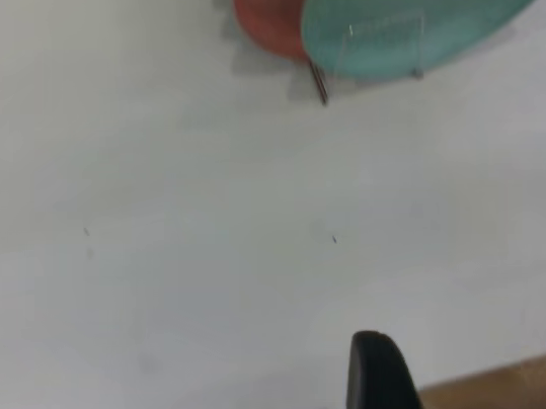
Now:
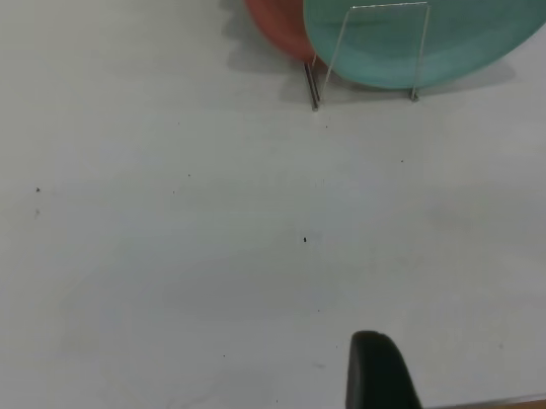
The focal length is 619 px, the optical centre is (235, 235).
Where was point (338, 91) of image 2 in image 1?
[345, 81]
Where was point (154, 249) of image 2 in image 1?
[198, 272]
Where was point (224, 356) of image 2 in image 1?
[278, 363]
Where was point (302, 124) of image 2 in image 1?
[313, 122]
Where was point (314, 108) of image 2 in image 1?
[322, 104]
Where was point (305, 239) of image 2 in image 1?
[332, 241]
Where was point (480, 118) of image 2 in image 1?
[485, 88]
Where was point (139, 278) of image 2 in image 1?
[190, 302]
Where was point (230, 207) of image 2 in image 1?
[259, 219]
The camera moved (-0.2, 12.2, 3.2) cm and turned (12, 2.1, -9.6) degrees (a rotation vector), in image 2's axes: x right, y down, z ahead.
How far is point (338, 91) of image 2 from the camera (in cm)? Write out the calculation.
In image 1: (345, 81)
Lens distortion: small
Corrected for the turn = (345, 81) rotated by (-12, -2.1, 9.6) degrees = (332, 231)
Shift in y = 231 - 91 = 140 px
Pixels from centre = 231 - 235 = -4 px
Depth = (focal length * move down - pixels from centre * move ahead) / shift = (619 * 12.2 - (-4) * 3.2) / 140 = (7551.8 - (-12.8)) / 140 = 7564.6 / 140 = 54.0 cm
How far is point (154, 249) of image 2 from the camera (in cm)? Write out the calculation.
In image 1: (198, 272)
Lens distortion: small
Corrected for the turn = (198, 272) rotated by (-12, -2.1, 9.6) degrees = (157, 396)
Shift in y = 396 - 249 = 147 px
Pixels from centre = 396 - 235 = 161 px
Depth = (focal length * move down - pixels from centre * move ahead) / shift = (619 * 12.2 - 161 * 3.2) / 147 = (7551.8 - 515.2) / 147 = 7036.6 / 147 = 47.9 cm
